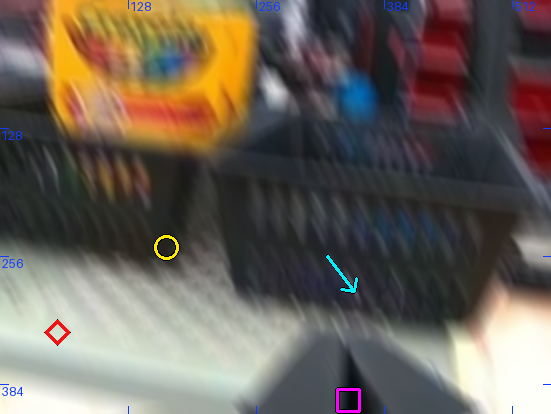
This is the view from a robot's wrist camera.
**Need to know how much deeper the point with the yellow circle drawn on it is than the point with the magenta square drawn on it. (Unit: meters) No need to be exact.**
0.16 metres, approximately.

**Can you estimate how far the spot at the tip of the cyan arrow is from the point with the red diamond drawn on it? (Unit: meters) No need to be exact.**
The distance is about 0.10 metres.

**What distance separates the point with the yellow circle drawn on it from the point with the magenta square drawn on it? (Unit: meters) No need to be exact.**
roughly 0.17 metres

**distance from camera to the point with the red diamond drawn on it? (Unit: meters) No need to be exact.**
Looks like 0.20 metres.

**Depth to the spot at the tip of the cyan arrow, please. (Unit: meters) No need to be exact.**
0.22 metres or so.

